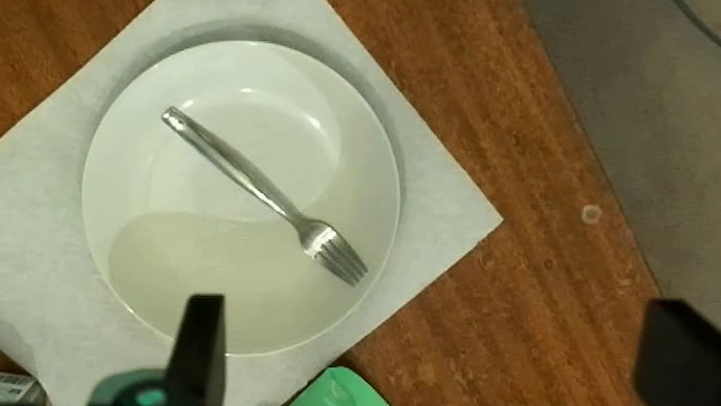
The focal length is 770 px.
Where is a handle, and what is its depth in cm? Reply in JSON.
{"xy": [238, 168], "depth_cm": 53.9}
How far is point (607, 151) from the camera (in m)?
1.345
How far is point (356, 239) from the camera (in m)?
0.548
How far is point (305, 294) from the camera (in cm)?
55.4
